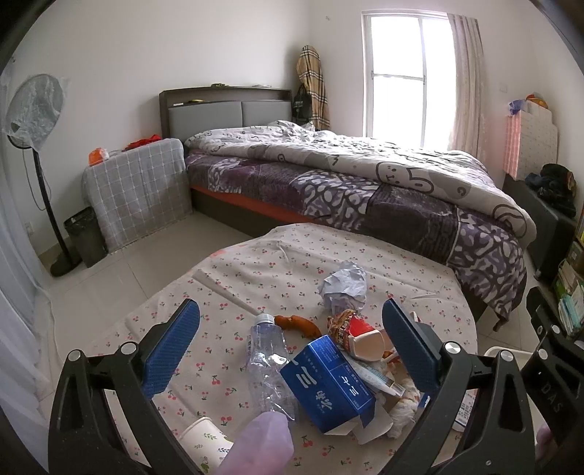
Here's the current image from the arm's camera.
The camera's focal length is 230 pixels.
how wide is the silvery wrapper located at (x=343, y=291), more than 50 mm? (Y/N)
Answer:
Y
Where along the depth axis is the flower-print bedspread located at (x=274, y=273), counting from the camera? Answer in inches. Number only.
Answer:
18.8
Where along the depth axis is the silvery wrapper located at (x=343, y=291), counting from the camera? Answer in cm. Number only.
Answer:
34.7
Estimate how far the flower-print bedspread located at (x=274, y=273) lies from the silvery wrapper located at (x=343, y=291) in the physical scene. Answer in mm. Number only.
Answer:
177
